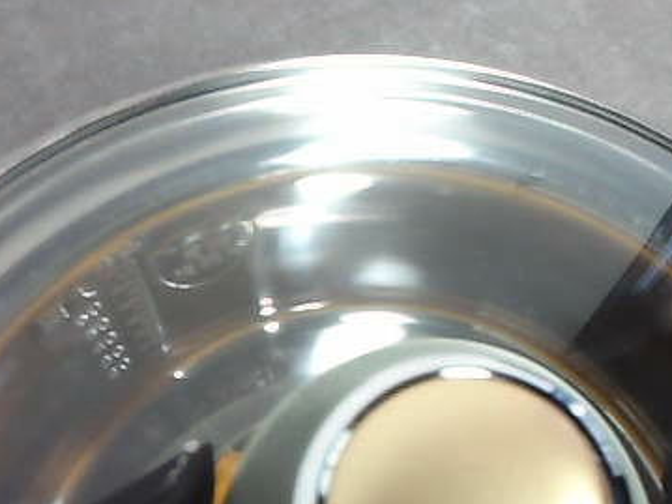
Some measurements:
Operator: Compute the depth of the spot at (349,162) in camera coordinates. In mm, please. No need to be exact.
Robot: Maybe 215 mm.
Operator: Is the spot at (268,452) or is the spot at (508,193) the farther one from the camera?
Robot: The spot at (508,193) lies farther out.
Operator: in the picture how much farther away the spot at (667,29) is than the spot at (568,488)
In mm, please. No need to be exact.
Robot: About 303 mm further away.
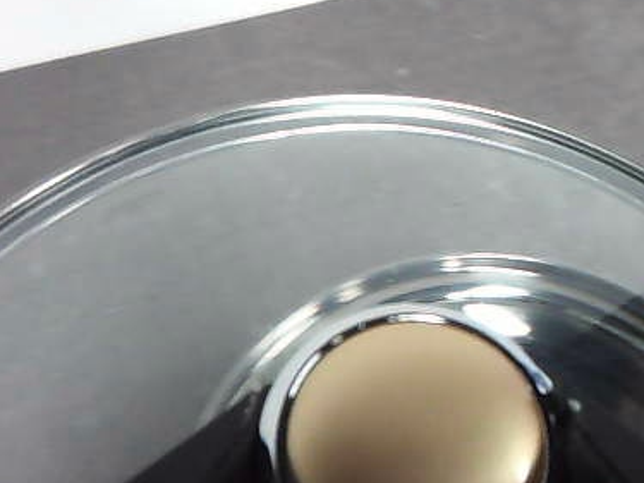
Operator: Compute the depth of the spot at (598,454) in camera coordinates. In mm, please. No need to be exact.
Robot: Maybe 98 mm.
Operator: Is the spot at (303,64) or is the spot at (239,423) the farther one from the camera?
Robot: The spot at (303,64) lies farther out.
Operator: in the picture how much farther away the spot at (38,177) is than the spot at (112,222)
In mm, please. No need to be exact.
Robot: About 424 mm further away.
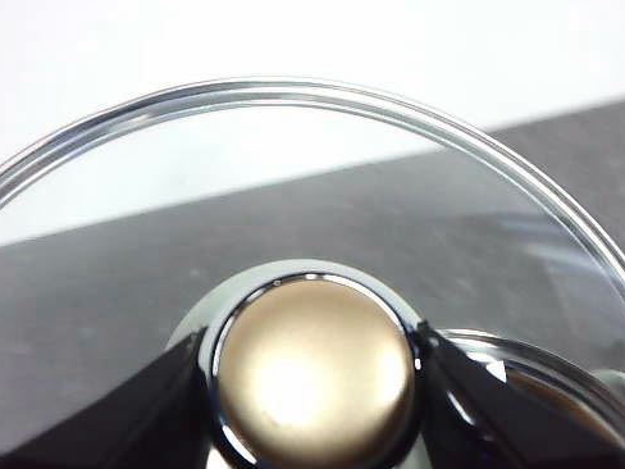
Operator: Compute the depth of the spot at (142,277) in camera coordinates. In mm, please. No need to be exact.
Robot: Maybe 698 mm.
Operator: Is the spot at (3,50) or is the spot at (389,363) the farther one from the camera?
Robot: The spot at (3,50) lies farther out.
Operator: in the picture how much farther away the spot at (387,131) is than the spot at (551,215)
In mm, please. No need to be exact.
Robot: About 655 mm further away.
